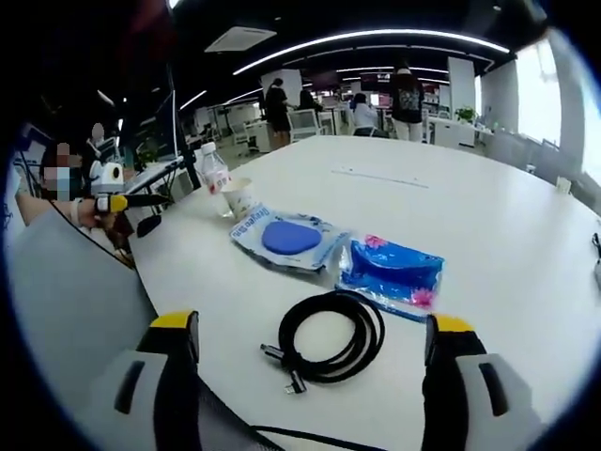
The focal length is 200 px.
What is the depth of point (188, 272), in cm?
30.1
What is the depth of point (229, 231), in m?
0.392
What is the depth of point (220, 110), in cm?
453.9
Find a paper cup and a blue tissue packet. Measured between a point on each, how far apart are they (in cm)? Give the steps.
Paper cup: at (238, 193), depth: about 36.2 cm
Blue tissue packet: at (397, 276), depth: about 22.4 cm
Gap in the image plane: about 27.6 cm
Depth gap = 36.2 - 22.4 = 13.8 cm
Distance = sqrt(gap in the image plane^2 + depth gap^2) = sqrt(27.6^2 + 13.8^2) = 30.9 cm
